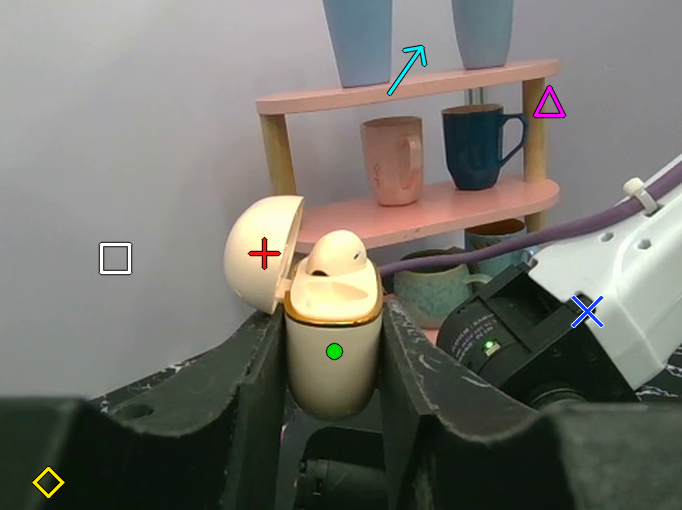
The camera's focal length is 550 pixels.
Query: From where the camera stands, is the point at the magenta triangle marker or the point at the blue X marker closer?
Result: Pretty sure it's the point at the blue X marker.
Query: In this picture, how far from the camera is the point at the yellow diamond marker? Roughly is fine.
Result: About 3 cm from the camera.
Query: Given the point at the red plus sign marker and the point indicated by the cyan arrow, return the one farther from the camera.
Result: The point indicated by the cyan arrow is further away.
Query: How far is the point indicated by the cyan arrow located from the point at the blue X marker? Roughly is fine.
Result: roughly 83 cm
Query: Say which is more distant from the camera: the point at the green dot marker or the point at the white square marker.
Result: The point at the white square marker is further.
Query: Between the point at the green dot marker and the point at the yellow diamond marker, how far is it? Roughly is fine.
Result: roughly 9 cm
